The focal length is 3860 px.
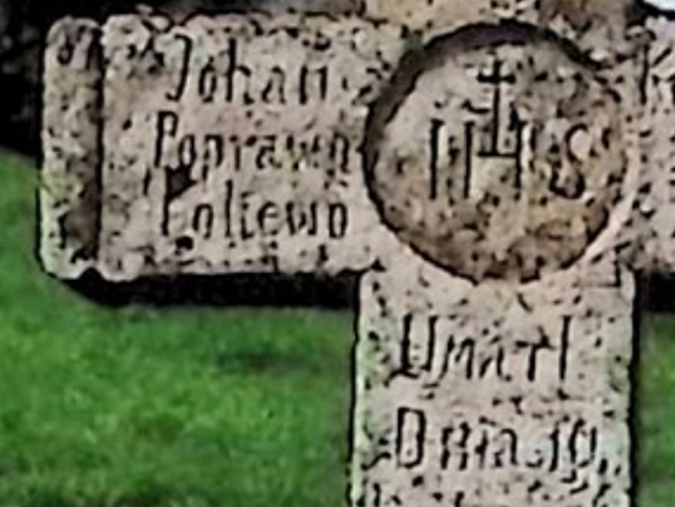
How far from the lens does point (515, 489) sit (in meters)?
5.01

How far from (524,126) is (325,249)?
0.31m

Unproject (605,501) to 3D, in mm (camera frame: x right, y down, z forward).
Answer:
(346, 321, 4995)

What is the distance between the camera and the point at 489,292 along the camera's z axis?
5.03m

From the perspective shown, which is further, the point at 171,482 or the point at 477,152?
the point at 171,482

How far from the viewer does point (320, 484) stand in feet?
37.9

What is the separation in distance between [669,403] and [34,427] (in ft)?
9.27

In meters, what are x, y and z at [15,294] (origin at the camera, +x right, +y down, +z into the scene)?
(-1.22, 0.16, 14.68)

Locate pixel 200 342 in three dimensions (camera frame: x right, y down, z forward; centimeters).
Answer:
(-49, 32, 1398)

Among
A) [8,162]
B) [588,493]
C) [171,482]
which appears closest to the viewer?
[588,493]

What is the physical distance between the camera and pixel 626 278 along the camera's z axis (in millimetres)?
5025

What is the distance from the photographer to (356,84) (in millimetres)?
5092

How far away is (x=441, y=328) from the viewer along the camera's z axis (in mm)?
5036

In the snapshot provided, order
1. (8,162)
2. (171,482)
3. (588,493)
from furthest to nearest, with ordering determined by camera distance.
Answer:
(8,162), (171,482), (588,493)

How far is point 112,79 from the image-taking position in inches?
204

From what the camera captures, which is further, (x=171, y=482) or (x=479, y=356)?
(x=171, y=482)

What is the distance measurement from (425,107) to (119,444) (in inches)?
276

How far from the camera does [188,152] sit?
5.16 meters

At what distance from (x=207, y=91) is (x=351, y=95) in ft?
0.66

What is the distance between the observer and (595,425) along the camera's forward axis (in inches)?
197

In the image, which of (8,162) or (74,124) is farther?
(8,162)

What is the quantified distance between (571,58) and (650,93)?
0.11m

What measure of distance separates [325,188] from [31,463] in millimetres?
6658
